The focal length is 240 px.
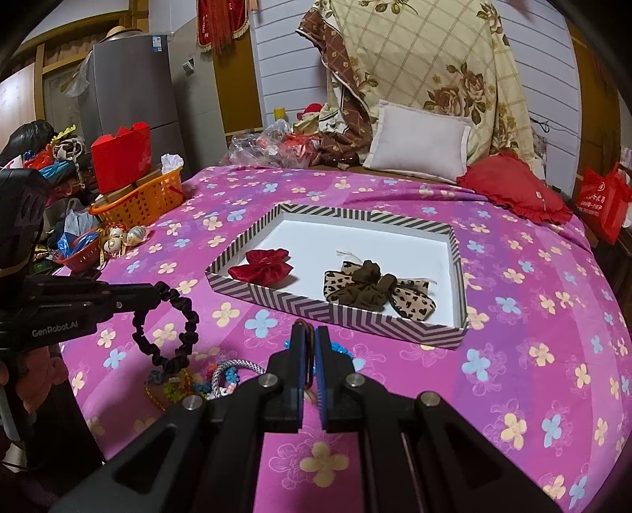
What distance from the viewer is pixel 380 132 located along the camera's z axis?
85.6cm

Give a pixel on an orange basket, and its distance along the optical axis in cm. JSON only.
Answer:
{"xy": [138, 201], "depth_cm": 54.0}

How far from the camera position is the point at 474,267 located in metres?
0.312

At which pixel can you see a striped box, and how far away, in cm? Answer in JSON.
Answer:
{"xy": [339, 313], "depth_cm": 24.5}

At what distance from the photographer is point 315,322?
10.67 inches

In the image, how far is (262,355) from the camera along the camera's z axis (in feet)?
0.790

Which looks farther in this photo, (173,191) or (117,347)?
(173,191)

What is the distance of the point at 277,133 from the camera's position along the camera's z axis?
39.19 inches

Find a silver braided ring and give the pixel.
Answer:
(233, 373)

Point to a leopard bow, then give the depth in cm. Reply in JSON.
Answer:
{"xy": [377, 290], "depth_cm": 26.0}

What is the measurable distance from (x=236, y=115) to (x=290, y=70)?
1.528ft

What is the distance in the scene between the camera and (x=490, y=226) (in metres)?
0.406

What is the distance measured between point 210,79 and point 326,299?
1726 mm

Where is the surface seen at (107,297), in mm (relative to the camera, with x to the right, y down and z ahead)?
(-135, 19, 123)

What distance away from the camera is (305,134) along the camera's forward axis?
99.5cm

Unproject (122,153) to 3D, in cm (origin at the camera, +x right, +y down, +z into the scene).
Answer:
(-49.3, -31.5, 45.5)

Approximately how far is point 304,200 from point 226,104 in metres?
1.265

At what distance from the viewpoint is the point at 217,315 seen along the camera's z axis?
29.2 cm

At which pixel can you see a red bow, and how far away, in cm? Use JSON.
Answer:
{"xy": [261, 266], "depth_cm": 32.4}

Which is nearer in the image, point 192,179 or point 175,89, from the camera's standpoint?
point 192,179

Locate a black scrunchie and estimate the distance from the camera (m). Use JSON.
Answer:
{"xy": [173, 327], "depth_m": 0.280}

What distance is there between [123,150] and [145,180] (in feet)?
0.400
